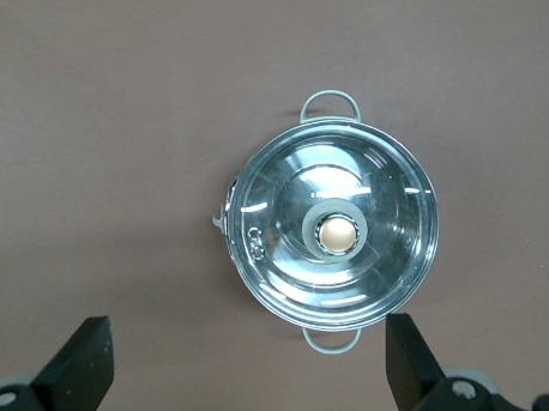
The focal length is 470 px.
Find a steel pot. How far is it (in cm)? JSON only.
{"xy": [326, 223], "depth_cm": 47.8}
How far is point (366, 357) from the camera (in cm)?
65.4
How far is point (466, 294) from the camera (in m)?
0.652
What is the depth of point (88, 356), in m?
0.130
